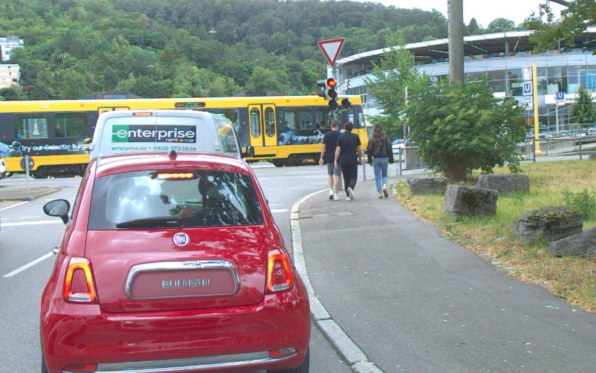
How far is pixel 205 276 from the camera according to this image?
4.06 m

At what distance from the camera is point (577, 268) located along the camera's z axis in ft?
25.0

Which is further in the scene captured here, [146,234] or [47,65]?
[47,65]

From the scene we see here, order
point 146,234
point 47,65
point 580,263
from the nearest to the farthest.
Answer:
point 146,234, point 580,263, point 47,65

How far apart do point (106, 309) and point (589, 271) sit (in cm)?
540

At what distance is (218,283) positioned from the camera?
13.5ft

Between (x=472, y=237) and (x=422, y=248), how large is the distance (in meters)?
0.98

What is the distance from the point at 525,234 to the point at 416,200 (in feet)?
18.4

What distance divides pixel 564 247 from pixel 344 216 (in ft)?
17.9

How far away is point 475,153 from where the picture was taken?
18541 mm

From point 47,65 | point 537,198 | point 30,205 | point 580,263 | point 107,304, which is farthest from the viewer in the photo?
point 47,65

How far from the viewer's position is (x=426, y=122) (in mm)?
18538

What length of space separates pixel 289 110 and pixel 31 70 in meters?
13.3

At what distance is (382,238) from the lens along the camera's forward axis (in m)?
10.4

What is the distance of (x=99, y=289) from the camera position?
3.94m

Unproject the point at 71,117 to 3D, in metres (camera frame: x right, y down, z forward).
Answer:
(-11.06, -3.22, 34.69)

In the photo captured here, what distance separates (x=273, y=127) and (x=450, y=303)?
29.6 metres

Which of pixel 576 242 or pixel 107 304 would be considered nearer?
pixel 107 304

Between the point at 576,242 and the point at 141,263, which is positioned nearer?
the point at 141,263

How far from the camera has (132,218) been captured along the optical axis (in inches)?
157

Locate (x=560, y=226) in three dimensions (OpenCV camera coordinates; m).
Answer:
(3.18, 0.46, 8.72)

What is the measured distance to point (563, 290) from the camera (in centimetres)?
691

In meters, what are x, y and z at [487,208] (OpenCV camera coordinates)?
(2.95, 0.33, 11.18)
